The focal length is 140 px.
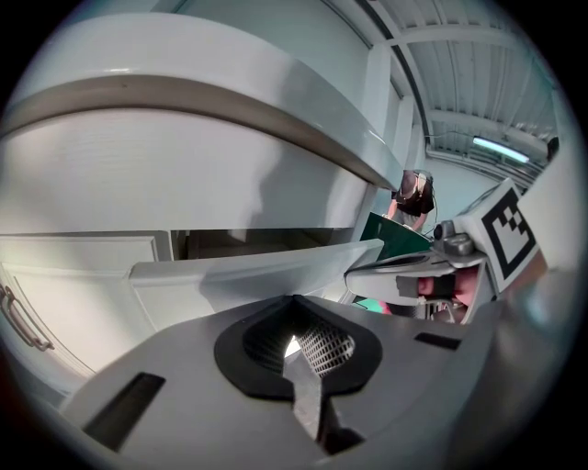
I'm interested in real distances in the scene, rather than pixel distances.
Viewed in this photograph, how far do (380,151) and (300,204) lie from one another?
0.399 ft

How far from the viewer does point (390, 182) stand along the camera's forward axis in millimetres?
188

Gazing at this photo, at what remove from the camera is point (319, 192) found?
6.12 inches

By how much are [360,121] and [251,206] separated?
5.31 inches

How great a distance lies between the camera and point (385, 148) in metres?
0.14

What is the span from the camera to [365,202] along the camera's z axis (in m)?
0.22

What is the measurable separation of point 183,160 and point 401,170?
294mm

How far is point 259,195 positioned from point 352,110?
4.59 inches

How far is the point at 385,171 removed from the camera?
164 millimetres

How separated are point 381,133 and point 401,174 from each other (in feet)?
3.97

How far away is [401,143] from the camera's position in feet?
4.57

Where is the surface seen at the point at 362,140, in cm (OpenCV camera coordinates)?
(7.1, -9.1, 11.7)

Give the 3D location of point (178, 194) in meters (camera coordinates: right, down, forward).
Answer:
(-0.080, -0.026, 0.080)

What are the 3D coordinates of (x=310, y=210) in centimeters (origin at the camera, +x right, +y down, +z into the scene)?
(2.0, -2.3, 15.7)

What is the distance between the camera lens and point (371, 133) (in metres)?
0.12

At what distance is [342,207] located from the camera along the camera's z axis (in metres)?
0.19

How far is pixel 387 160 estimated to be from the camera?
157mm
